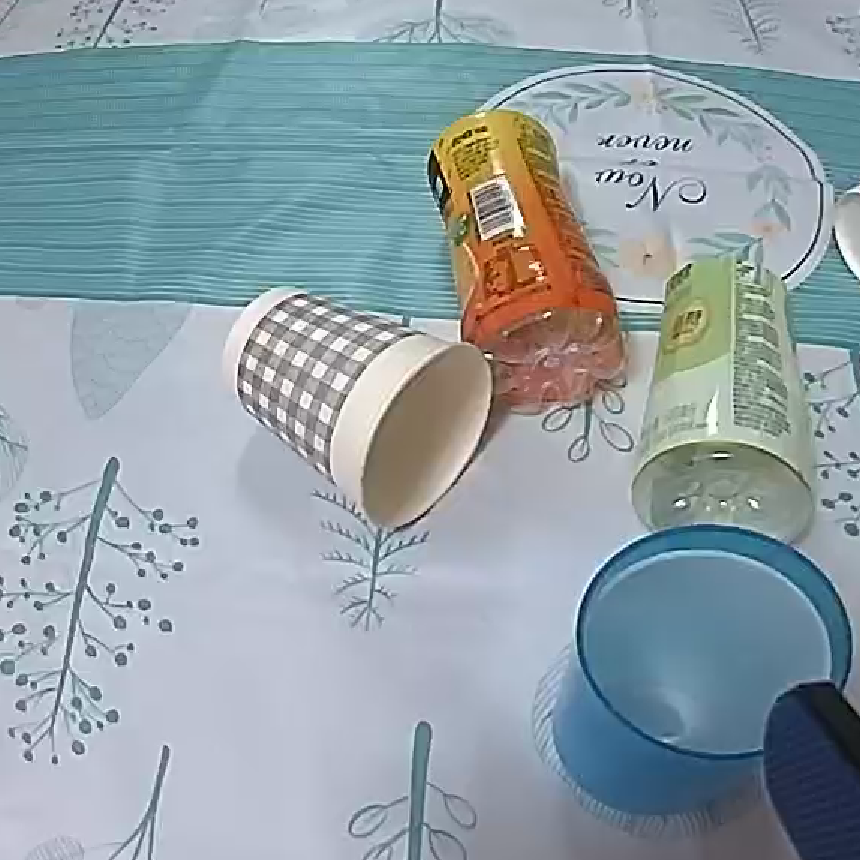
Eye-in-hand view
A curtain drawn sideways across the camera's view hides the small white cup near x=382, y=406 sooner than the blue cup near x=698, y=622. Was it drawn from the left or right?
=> left
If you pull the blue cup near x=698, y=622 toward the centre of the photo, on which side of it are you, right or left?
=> left
